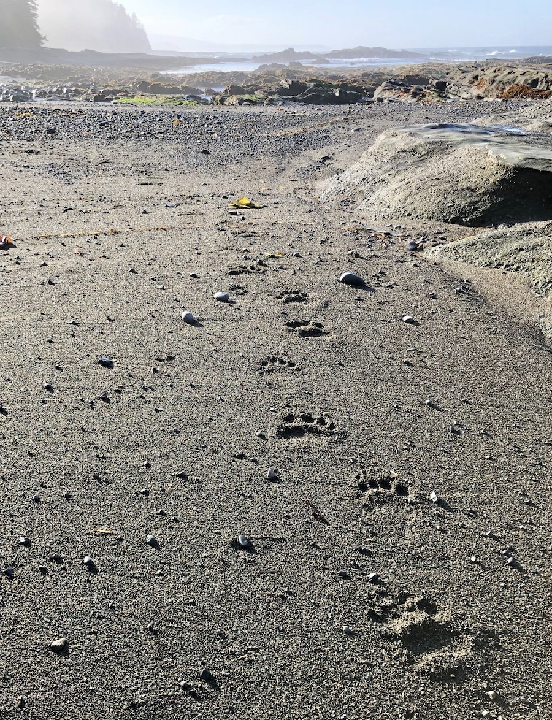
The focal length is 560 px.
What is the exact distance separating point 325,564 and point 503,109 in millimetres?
16254

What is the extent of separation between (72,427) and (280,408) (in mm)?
1100

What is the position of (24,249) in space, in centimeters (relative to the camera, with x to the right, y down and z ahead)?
(-230, -101, 513)

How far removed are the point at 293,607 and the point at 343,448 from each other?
0.96 metres

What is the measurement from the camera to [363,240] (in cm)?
566

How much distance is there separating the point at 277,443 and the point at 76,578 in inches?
45.1

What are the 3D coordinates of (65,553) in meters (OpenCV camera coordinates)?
(-0.82, 0.76, 2.18)

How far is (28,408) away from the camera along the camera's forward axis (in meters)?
2.98

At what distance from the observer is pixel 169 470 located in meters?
2.63

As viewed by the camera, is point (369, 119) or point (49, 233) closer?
point (49, 233)

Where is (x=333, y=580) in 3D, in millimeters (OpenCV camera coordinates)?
(221, 849, 2154)

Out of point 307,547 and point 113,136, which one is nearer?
point 307,547

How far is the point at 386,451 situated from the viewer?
9.30 feet

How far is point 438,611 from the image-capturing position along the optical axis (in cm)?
206

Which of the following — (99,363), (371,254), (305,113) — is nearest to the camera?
(99,363)

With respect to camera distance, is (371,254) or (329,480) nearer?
(329,480)

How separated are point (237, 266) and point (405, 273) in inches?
58.4

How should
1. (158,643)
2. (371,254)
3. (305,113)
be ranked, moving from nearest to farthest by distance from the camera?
(158,643) < (371,254) < (305,113)

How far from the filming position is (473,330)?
13.2 feet

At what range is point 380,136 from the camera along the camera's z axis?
841cm

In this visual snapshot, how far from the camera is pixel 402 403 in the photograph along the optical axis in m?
3.21

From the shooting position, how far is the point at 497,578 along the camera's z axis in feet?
7.18

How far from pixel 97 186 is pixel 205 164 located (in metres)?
2.29
